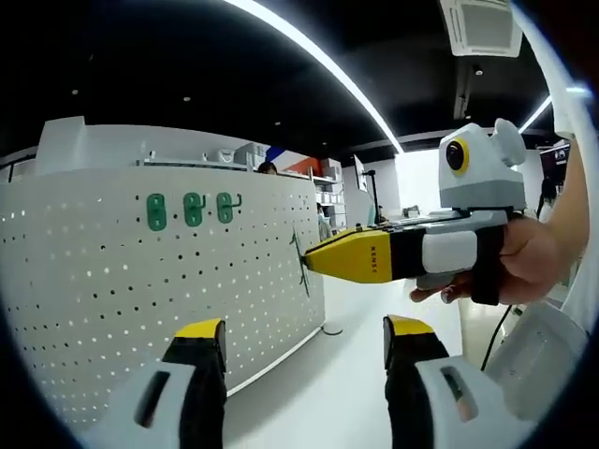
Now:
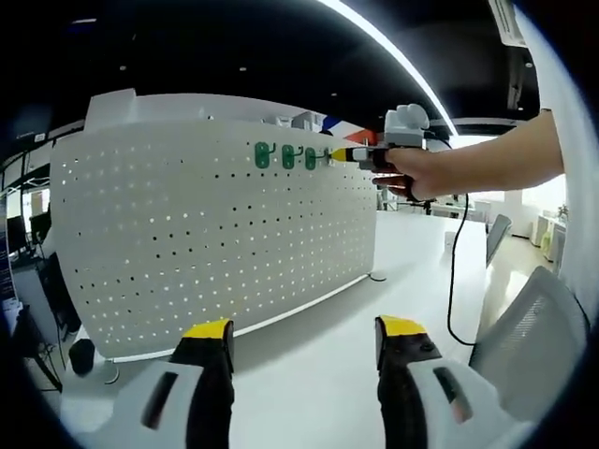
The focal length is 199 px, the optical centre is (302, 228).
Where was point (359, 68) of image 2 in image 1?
[303, 94]
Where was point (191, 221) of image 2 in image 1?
[87, 305]
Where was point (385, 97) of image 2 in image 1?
[329, 121]
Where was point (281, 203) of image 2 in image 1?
[189, 273]
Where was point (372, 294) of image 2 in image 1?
[328, 353]
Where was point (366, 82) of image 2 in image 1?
[309, 108]
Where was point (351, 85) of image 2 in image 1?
[294, 112]
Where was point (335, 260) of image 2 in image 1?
[276, 325]
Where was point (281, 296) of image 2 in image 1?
hidden
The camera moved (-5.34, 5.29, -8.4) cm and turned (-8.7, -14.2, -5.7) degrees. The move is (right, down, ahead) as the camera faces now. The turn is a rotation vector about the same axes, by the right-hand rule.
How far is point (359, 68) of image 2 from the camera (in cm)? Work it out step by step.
Same point in image 1: (303, 94)
Lens distortion: too large to triangulate
Depth by eye ≈ 219.6 cm
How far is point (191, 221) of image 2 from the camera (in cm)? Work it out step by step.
Same point in image 1: (87, 305)
Lens distortion: too large to triangulate
Depth by eye ≈ 25.3 cm
